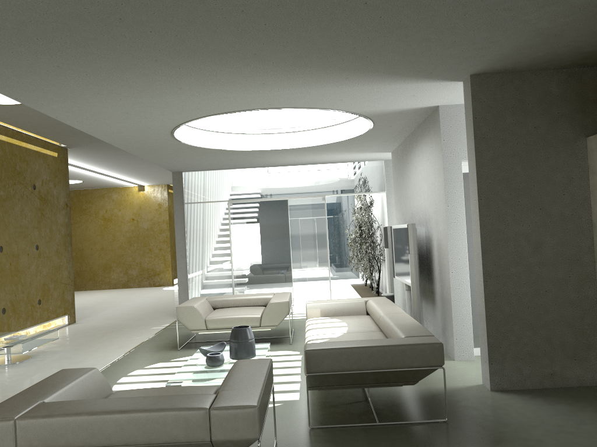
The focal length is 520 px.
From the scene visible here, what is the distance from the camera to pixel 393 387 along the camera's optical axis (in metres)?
4.61

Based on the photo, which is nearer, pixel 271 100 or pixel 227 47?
pixel 227 47

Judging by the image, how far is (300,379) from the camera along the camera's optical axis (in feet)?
16.5

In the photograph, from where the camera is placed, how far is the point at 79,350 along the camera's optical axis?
7.07 metres

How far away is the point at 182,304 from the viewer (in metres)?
6.84

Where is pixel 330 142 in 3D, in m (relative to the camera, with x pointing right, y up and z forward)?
(0.46, 1.15, 7.34)

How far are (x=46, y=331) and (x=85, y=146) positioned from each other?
159 inches

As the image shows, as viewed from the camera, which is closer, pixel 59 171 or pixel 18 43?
pixel 18 43

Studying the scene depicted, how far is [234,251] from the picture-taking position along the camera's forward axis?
30.9 feet

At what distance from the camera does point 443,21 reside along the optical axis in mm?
3245

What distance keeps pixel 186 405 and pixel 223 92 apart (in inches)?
111

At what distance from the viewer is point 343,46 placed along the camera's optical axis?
11.7 ft

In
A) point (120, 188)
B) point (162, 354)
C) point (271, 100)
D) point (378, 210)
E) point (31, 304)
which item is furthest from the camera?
point (120, 188)

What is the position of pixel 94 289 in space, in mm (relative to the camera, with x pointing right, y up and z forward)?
(-6592, -2135, 16680)

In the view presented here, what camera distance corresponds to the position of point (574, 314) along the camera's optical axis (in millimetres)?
4373

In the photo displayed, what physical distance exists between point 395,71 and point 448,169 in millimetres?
1606

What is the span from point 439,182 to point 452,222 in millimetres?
479

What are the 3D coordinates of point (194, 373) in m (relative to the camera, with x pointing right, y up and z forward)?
(-0.95, -1.37, 4.71)

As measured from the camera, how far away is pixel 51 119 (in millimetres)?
7511

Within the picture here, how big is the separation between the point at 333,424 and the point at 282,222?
584 centimetres

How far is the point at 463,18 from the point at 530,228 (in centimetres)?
201

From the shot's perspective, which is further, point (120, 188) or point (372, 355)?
point (120, 188)

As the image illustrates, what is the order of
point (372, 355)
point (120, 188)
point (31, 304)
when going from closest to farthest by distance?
point (372, 355) < point (31, 304) < point (120, 188)
